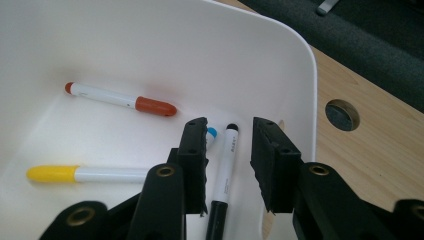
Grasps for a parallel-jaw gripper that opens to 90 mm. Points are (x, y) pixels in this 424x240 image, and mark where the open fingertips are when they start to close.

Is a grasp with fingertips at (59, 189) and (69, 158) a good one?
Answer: Yes

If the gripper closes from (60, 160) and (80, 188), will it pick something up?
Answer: No

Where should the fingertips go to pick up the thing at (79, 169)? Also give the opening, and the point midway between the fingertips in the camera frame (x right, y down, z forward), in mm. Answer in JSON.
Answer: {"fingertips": [[65, 193], [74, 155]], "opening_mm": 39, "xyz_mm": [-146, 55, 224]}

